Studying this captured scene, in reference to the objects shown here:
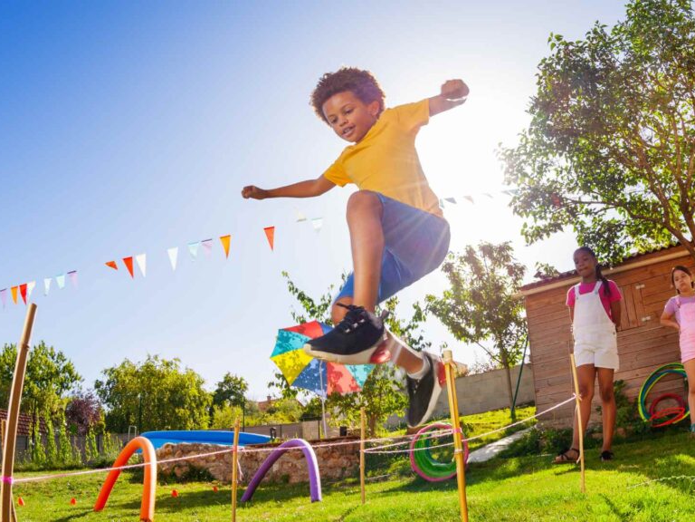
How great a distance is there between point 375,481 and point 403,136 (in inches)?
329

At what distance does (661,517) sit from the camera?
340 cm

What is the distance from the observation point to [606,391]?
5.71m

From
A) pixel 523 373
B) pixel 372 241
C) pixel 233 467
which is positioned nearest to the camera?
pixel 372 241

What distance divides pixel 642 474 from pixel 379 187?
3.73 meters

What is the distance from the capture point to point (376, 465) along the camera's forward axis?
39.1ft

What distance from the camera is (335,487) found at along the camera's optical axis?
9812 mm

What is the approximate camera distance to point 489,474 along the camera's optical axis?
7659 millimetres

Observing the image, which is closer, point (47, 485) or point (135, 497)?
point (135, 497)

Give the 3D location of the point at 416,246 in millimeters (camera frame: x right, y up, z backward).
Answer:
(241, 49, -2268)

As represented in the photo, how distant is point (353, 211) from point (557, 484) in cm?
391

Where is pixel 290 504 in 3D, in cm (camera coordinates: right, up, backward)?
(-65, -280, -750)

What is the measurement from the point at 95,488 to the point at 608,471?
8098 millimetres

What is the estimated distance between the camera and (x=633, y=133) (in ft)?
29.7

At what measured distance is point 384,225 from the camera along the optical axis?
2189 mm

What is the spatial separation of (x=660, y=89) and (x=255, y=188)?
7879 mm

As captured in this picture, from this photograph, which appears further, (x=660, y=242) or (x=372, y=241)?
(x=660, y=242)

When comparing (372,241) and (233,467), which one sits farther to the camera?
(233,467)

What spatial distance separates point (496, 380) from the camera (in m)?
24.3

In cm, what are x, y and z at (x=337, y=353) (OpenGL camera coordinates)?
(-3, -29, -202)

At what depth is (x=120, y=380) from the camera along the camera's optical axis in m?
38.0

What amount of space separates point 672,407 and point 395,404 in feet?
24.0

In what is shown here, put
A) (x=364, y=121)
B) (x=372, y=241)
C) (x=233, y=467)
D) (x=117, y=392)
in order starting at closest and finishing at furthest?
(x=372, y=241) < (x=364, y=121) < (x=233, y=467) < (x=117, y=392)
